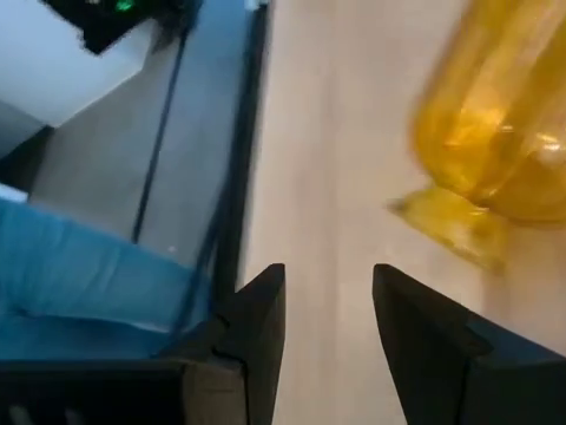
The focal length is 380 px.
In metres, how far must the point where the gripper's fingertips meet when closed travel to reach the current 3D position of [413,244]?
0.045

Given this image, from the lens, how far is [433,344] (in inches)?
2.77

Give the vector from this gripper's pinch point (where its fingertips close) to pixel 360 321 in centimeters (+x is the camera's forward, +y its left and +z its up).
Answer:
(3.1, -1.3, -2.1)

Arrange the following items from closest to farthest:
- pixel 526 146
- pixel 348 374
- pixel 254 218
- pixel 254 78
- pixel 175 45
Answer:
pixel 526 146
pixel 348 374
pixel 254 218
pixel 254 78
pixel 175 45

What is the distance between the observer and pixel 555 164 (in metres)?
0.105

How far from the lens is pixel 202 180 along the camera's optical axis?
1.765 metres

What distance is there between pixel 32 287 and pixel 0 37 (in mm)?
2761

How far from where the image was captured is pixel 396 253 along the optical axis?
0.141 m

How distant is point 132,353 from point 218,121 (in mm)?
1333

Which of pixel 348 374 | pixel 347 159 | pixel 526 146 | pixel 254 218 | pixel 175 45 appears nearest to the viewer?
pixel 526 146

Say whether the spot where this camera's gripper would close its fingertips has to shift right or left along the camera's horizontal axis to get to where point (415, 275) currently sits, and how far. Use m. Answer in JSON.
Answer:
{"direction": "right", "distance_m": 0.032}

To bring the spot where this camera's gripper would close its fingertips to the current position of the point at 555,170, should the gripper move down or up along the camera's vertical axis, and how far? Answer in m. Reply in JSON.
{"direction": "up", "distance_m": 0.031}

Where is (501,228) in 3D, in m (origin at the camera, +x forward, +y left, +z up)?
(0.121, -0.071, -0.005)

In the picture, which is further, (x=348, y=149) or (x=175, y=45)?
(x=175, y=45)

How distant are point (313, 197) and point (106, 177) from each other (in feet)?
8.210

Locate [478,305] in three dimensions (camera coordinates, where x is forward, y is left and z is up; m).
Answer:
(0.118, -0.061, -0.029)

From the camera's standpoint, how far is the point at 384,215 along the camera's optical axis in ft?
0.492

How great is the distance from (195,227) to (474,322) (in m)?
1.644

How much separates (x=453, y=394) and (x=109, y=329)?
2.480ft

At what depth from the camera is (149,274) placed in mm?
728

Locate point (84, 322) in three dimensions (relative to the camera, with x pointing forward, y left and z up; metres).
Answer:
(0.670, 0.341, -0.190)

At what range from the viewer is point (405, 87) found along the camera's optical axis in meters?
0.168

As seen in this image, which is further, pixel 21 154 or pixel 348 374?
pixel 21 154

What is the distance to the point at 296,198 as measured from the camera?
0.183 metres

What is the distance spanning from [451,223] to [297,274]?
2.61 inches

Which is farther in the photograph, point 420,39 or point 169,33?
point 169,33

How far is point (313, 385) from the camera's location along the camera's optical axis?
0.465 feet
